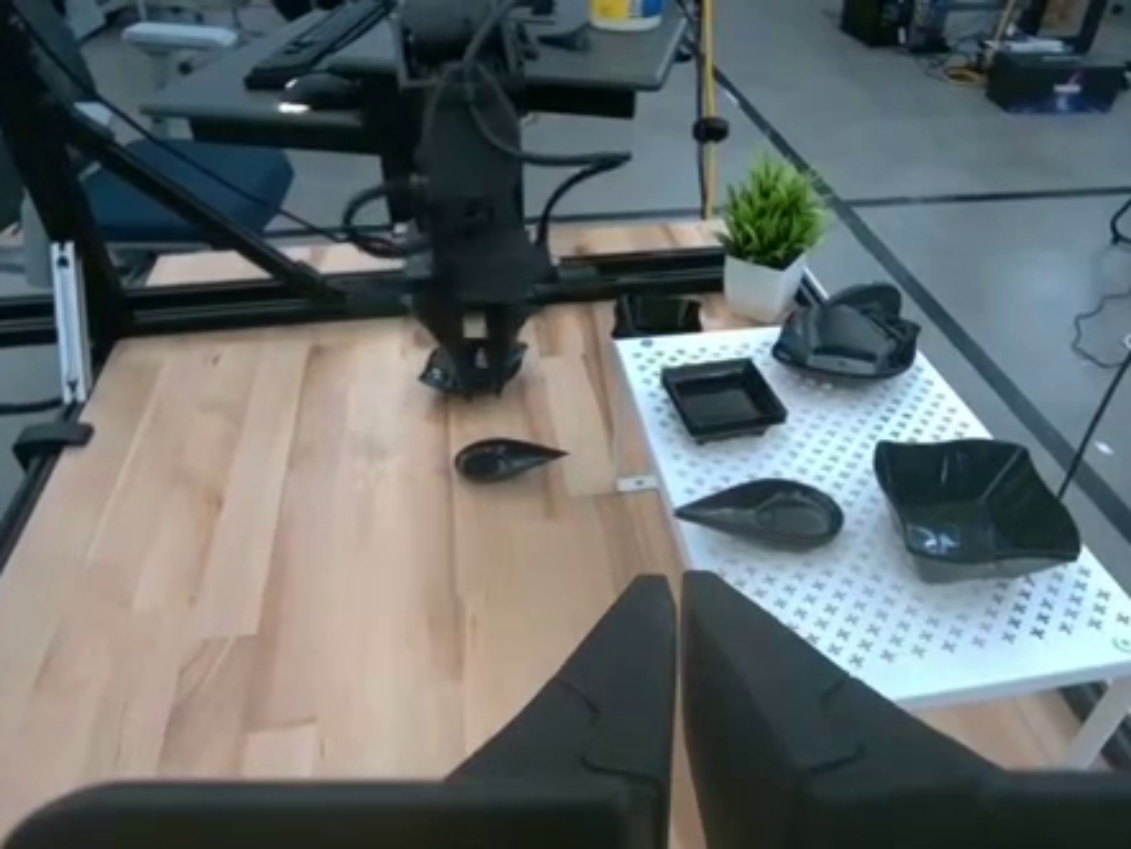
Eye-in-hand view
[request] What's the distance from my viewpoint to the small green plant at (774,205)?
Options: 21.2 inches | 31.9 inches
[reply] 31.9 inches
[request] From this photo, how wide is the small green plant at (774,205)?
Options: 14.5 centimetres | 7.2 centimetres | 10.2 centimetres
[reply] 10.2 centimetres
